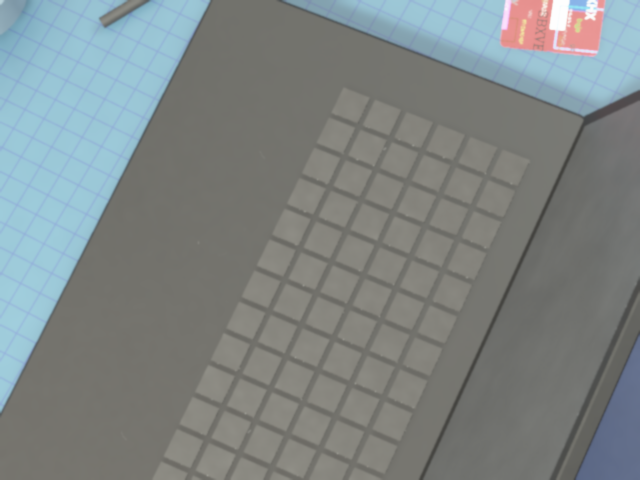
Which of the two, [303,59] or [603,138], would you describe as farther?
[303,59]

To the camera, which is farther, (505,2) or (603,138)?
(505,2)

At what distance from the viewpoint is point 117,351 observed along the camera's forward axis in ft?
4.074

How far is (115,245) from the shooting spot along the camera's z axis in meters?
1.261

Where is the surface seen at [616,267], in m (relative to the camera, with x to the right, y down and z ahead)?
(0.136, 0.013, 1.069)

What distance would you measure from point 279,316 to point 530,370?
17.5 cm

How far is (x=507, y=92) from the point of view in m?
1.259

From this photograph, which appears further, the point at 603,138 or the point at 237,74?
the point at 237,74

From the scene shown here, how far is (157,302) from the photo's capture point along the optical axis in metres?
1.247

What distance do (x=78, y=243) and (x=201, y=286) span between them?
3.10 inches

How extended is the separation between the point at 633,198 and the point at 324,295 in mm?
208

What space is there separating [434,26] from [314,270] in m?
0.158

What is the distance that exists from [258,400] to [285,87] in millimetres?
178

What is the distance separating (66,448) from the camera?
4.030 feet

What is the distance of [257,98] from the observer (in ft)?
4.191

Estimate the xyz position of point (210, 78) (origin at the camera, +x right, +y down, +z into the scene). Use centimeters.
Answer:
(-6.1, -8.9, 128.5)

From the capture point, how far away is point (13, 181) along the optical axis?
4.245 feet

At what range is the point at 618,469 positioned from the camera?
2056mm

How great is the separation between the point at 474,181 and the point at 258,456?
187mm

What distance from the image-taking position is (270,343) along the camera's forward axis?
4.038ft

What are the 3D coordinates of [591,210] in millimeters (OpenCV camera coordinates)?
(134, -15, 1150)
